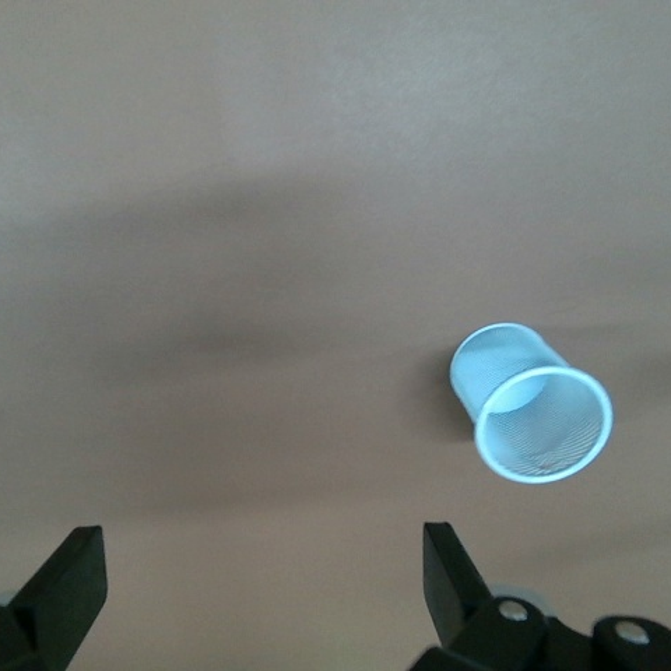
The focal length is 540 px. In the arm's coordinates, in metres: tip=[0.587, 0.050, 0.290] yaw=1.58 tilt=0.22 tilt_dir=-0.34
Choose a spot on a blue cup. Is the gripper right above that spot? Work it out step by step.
Blue cup: pixel (531, 403)
Where the gripper would land: (311, 296)
Offset right in the image ≈ 0.184 m
Offset up in the image ≈ -0.087 m
Image right, in the arm's axes = (cos(yaw), sin(yaw)) = (cos(1.58), sin(1.58)) = (-0.009, 1.000)
Image up, in the arm's axes = (-sin(yaw), cos(yaw)) = (-1.000, -0.009)
Move = offset right × image right + offset up × image up = 0.184 × (-0.009, 1.000) + (-0.087) × (-1.000, -0.009) = (0.085, 0.185) m
New position = tip + move = (0.587, 0.050) + (0.085, 0.185) = (0.672, 0.235) m
Length of the move = √(0.085² + 0.185²) = 0.204 m
Lined up (within 0.02 m)? 0.204 ≥ 0.02, so no
